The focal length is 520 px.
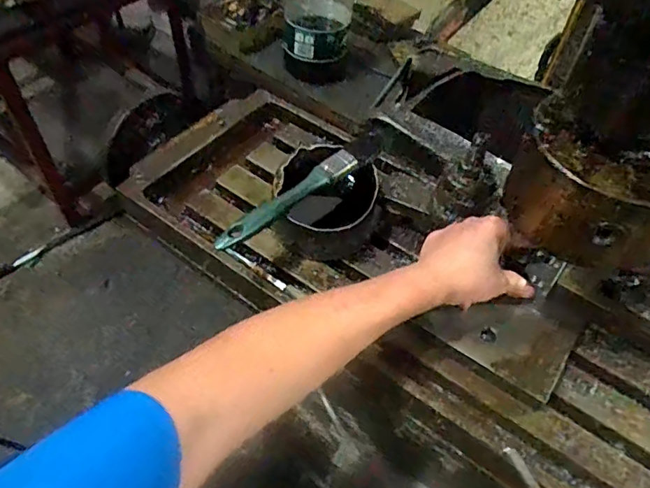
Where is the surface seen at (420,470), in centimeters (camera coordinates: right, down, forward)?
(9.9, 23.5, 53.6)

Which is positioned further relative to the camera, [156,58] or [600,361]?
[156,58]

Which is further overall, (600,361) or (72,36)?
(72,36)

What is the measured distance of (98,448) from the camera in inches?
9.61

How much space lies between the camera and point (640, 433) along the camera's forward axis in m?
0.42

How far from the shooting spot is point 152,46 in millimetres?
2265

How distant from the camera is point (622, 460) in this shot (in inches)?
16.12

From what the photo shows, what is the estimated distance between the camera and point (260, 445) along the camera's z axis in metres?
0.64

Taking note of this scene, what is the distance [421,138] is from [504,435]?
0.35m

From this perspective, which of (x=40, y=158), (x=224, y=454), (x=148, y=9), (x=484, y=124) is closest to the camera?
(x=224, y=454)

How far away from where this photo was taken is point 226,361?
1.004 ft

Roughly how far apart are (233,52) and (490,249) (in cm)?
126.6

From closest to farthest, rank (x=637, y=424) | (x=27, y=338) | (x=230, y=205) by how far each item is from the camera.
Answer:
1. (x=637, y=424)
2. (x=230, y=205)
3. (x=27, y=338)

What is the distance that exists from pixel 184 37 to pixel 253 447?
1.32 m

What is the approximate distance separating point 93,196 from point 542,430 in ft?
5.29

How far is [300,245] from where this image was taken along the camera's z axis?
20.95 inches

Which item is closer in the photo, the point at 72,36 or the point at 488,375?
the point at 488,375

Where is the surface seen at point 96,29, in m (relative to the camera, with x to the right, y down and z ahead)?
(-0.843, -0.791, 1.909)

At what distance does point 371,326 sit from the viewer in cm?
36.2

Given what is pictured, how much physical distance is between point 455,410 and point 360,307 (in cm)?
15.2

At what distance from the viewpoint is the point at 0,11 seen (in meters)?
1.30

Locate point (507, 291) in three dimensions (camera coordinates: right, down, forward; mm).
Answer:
(158, 41, 447)
